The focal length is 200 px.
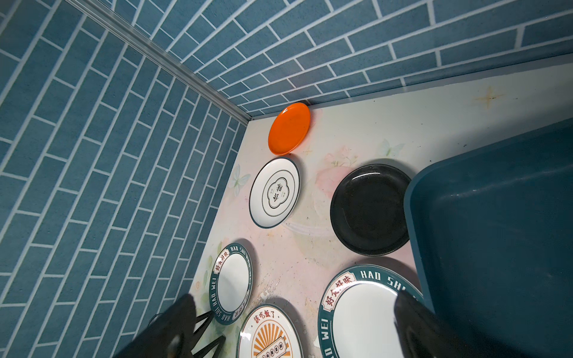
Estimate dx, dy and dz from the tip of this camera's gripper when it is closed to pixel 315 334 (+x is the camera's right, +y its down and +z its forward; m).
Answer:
(0.045, 0.195, 0.264)

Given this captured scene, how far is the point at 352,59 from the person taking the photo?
0.40 metres

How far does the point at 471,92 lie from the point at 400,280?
299 mm

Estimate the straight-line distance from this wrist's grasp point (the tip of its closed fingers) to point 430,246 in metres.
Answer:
0.26

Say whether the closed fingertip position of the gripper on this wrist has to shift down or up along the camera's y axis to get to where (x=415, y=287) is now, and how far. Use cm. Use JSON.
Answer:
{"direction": "down", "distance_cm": 8.2}

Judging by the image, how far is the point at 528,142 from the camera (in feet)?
0.68

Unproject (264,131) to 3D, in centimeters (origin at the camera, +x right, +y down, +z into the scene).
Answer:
(-8.7, -17.1, 66.8)

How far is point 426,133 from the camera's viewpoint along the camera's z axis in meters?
0.34

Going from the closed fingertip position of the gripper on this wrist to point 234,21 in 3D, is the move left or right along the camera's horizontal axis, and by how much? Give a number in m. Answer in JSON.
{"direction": "left", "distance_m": 0.114}

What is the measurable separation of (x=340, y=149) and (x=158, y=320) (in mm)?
424

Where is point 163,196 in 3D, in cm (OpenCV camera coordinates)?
(-40.6, 2.8, 64.0)

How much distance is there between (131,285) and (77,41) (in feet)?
2.00

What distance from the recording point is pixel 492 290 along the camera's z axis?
23.3cm

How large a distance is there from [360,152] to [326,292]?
0.26 meters

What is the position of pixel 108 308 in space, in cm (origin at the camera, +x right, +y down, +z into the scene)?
(-51.7, 32.0, 56.8)

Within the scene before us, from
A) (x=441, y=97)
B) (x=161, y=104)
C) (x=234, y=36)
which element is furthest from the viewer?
(x=161, y=104)

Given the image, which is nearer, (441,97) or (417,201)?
(417,201)

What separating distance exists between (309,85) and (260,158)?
9.68 inches

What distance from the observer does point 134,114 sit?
0.57m

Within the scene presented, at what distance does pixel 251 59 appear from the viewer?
0.49 metres

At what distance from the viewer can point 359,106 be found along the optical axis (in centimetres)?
45.0

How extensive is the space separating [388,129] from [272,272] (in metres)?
0.38

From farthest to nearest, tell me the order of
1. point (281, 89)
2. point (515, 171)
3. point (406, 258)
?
point (281, 89)
point (406, 258)
point (515, 171)

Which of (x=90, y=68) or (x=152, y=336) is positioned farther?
(x=90, y=68)

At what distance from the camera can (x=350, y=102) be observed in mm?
473

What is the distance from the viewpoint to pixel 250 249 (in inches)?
21.23

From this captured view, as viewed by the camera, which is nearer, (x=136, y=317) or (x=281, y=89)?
(x=281, y=89)
